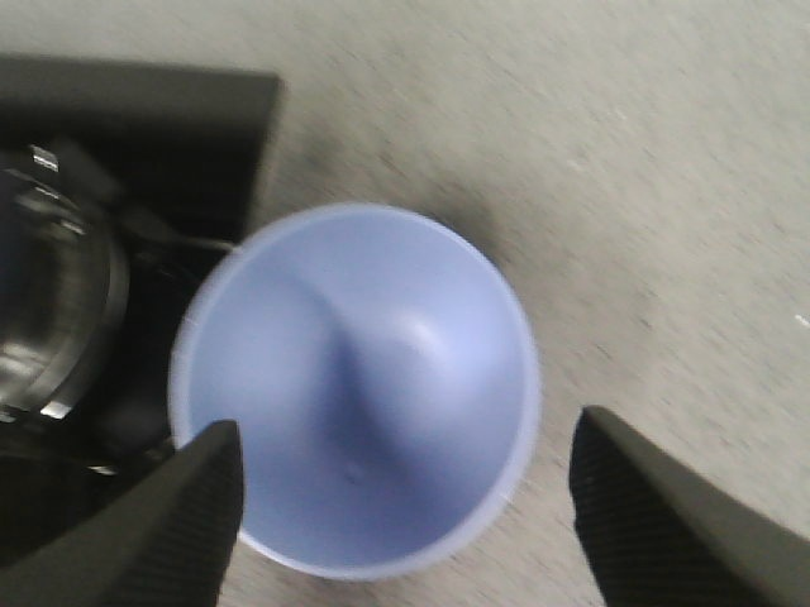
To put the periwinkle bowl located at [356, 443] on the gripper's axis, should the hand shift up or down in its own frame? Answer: Down
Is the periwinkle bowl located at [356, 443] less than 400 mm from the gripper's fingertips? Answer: Yes
